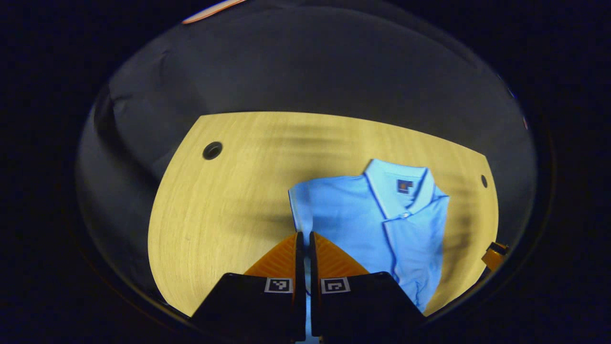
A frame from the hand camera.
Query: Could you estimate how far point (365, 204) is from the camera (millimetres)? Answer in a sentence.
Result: Point (365, 204) is at a depth of 246 mm.
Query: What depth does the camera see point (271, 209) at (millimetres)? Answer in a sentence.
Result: The z-distance from the camera to point (271, 209) is 251 mm.
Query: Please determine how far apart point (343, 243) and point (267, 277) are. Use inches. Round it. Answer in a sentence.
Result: In the real scene, point (343, 243) and point (267, 277) are separated by 7 in, point to point.
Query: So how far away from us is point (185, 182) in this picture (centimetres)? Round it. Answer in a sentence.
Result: Point (185, 182) lies at roughly 27 cm from the camera.
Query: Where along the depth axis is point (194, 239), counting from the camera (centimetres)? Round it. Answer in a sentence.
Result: Point (194, 239) is at a depth of 22 cm.
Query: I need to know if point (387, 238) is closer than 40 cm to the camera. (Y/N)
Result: Y
